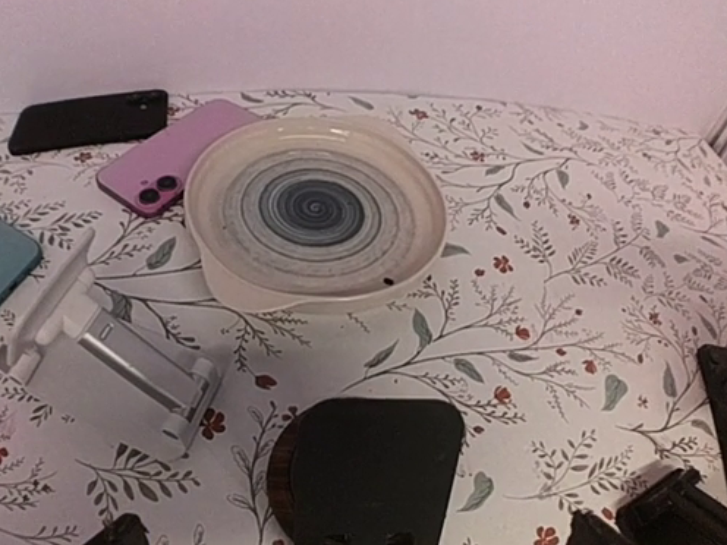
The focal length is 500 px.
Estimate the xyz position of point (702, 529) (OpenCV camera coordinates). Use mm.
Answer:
(195, 144, 213)

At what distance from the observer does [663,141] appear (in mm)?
582

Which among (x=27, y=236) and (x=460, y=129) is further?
(x=460, y=129)

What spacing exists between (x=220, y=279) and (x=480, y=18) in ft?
1.196

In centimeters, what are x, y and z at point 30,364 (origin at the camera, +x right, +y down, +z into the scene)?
(-18.4, 4.9, 23.1)

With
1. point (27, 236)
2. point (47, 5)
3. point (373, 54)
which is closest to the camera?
point (27, 236)

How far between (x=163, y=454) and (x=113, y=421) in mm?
34

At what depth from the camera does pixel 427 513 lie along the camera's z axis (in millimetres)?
203

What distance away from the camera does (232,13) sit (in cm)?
39.0

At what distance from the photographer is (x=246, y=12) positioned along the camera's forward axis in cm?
39.3

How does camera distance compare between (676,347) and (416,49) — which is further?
(416,49)

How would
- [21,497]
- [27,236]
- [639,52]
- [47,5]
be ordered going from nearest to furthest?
[21,497] < [27,236] < [47,5] < [639,52]

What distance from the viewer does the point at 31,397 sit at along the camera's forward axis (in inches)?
9.29

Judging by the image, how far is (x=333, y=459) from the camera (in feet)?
0.618

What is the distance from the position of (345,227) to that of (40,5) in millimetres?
330

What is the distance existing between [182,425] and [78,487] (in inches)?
2.75

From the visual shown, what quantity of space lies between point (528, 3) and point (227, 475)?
0.492m

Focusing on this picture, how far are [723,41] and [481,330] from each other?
1.865 ft

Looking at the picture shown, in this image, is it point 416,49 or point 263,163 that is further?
point 416,49

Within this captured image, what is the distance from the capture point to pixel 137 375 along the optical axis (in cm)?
21.7

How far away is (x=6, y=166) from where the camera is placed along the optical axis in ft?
1.125

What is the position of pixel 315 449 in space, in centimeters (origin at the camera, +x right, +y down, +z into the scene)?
(-1.9, 6.9, 18.6)

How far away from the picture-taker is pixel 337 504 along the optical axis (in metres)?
0.196
